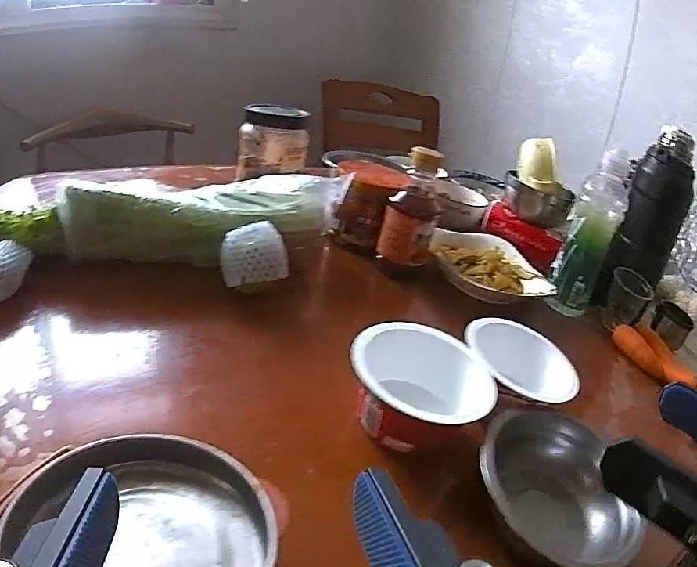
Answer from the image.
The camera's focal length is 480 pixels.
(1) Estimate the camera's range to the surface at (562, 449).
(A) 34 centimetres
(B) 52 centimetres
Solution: A
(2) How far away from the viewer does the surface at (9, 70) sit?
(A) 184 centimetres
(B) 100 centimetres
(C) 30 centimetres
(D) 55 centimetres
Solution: B
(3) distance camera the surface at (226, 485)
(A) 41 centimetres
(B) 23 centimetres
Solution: B
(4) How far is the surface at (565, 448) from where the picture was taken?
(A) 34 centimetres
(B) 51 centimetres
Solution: A
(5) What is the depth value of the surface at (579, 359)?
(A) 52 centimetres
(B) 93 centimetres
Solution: A
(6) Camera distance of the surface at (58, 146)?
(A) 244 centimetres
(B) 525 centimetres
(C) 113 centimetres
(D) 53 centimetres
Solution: C
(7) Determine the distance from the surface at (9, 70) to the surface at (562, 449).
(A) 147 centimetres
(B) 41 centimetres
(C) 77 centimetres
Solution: A
